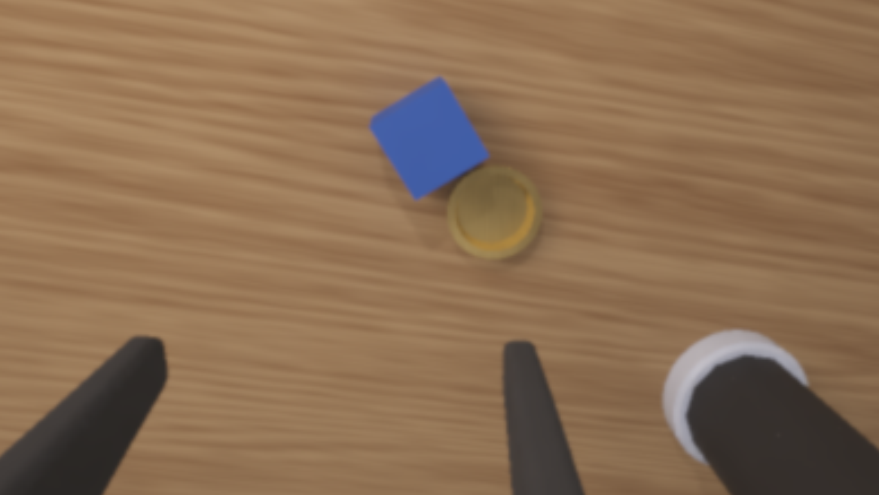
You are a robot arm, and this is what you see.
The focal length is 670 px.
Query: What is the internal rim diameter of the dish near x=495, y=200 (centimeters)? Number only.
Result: 5
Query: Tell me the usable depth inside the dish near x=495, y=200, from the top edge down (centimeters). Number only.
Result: 1
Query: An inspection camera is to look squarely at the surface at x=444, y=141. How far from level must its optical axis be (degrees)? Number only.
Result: 90
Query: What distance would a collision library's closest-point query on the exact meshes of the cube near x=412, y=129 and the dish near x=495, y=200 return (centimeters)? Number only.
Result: 1
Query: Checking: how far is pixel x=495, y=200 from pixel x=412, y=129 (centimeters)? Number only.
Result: 8
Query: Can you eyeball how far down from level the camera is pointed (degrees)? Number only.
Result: 72
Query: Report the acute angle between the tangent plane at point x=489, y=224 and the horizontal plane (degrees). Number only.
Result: 0
